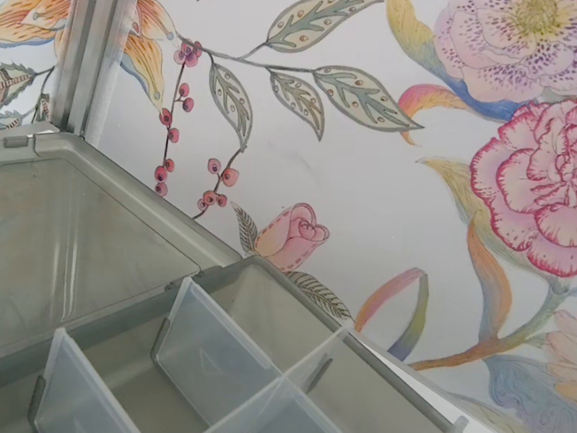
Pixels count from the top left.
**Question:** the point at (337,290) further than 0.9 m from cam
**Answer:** No

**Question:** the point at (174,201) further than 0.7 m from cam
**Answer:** No

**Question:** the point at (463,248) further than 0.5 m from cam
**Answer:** No

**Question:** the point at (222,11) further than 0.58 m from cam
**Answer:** No

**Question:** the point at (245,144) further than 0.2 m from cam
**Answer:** Yes

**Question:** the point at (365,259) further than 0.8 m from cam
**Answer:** No

